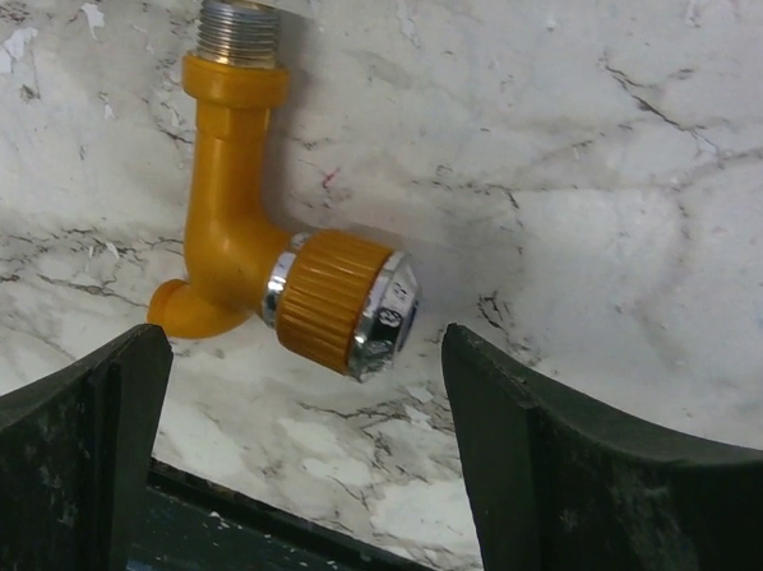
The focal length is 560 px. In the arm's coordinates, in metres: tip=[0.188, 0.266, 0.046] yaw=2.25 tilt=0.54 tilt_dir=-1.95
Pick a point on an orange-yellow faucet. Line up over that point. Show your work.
Orange-yellow faucet: pixel (325, 283)
Going straight down, the gripper lands at: (303, 338)
Error right in the picture ≈ 0.006 m
Error up in the picture ≈ 0.017 m
Picture right, in the arm's axes = (cos(yaw), sin(yaw)) = (cos(2.25), sin(2.25)) = (-0.628, 0.778)
Picture up, in the arm's axes = (-sin(yaw), cos(yaw)) = (-0.778, -0.628)
Move = error right · picture right + error up · picture up = 0.006 · (-0.628, 0.778) + 0.017 · (-0.778, -0.628) = (-0.017, -0.006) m
Goal = tip + move = (0.188, 0.266) + (-0.017, -0.006) = (0.171, 0.260) m
Distance to move = √((-0.017)² + (-0.006)²) = 0.018 m
Already lined up (within 0.02 m)? 0.018 < 0.02, so yes
